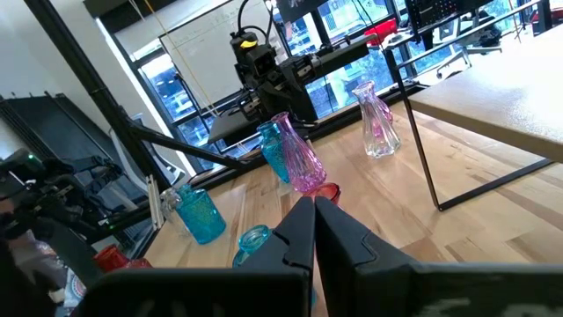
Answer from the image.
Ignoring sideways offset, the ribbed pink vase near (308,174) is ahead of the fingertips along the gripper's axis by sixteen inches.
